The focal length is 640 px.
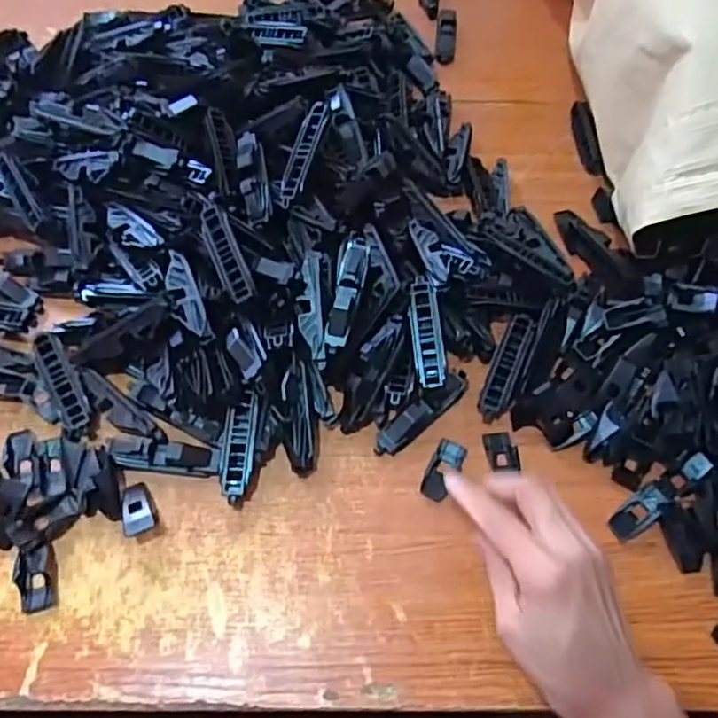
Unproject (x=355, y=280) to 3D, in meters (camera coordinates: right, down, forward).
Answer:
(-0.002, -0.053, 0.426)

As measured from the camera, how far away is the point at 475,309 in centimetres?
46.6

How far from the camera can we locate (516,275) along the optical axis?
1.556ft

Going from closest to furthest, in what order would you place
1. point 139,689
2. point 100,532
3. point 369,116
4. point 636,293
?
1. point 139,689
2. point 100,532
3. point 636,293
4. point 369,116

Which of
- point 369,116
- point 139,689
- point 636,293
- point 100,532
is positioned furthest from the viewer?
point 369,116

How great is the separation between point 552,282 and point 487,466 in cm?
14.7

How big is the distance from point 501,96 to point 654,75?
0.575ft

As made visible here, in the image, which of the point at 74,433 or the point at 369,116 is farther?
the point at 369,116

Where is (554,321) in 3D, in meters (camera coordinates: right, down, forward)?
(0.138, -0.027, 0.447)

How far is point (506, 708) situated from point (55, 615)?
10.27 inches

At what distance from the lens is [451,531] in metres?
0.40

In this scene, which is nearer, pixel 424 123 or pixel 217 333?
pixel 217 333

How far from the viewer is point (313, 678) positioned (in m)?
0.35

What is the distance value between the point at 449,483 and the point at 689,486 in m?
0.16

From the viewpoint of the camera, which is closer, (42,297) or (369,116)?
(42,297)

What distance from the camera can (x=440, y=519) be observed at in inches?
15.78

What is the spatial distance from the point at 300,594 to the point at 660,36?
0.44m

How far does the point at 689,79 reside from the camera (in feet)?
1.35

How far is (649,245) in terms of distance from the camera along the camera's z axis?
0.44m

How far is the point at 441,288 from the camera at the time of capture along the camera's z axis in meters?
0.43

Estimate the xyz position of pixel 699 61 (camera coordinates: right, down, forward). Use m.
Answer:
(0.218, -0.190, 0.406)

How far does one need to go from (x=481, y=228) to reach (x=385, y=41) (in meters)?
0.23

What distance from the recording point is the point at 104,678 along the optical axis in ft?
1.15
